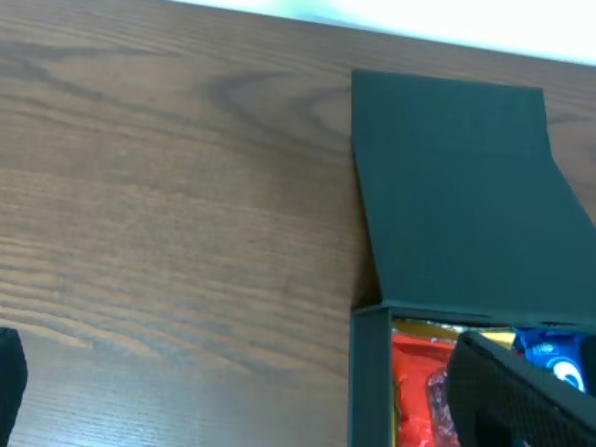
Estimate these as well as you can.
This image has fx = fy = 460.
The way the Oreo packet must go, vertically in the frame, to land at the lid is up.
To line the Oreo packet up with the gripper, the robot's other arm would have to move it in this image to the left.
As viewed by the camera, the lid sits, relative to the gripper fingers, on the right.
